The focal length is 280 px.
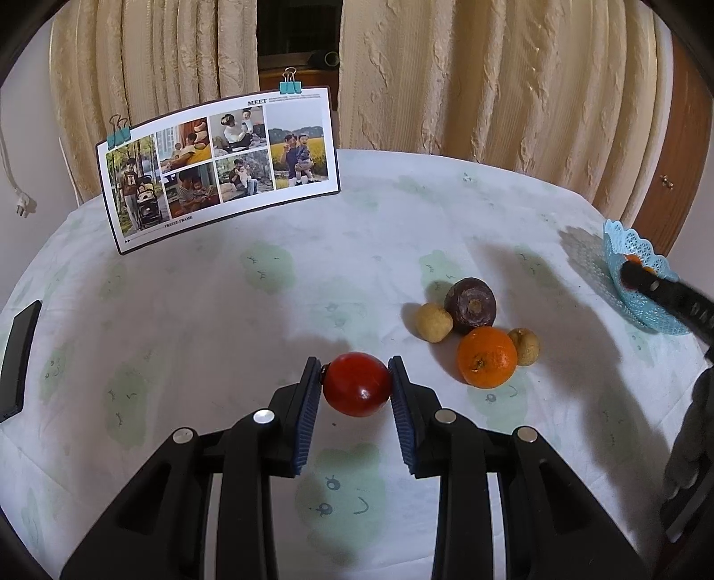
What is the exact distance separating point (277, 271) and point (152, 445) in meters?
0.17

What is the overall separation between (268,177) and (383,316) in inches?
8.58

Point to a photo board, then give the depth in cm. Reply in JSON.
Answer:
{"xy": [219, 167], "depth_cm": 26.2}

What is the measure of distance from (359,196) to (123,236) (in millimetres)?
304

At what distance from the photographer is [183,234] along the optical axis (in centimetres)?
27.2

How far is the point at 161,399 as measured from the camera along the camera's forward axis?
0.14 metres

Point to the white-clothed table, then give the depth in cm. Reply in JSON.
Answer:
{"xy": [223, 312], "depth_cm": 19.5}

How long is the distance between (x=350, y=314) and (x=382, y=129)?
1.861ft

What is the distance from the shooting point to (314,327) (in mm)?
191

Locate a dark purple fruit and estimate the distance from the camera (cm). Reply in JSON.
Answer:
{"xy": [470, 304], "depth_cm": 18.4}

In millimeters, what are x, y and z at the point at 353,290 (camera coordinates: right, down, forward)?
(-1, -3, 218)

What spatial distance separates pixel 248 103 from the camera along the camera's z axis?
241 mm

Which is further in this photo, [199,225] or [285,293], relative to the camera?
[199,225]

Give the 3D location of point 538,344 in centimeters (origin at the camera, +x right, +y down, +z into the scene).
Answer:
(13.3, 3.6, 16.4)

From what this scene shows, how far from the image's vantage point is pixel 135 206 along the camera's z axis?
0.23 meters

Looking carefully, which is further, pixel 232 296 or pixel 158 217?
pixel 158 217

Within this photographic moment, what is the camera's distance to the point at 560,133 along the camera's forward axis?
0.56 meters

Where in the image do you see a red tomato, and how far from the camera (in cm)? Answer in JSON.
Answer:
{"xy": [356, 385], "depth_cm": 10.2}

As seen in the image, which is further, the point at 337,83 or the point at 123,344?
the point at 337,83

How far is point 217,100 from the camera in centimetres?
22.3

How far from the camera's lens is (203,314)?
0.633ft

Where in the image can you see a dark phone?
[20,357]
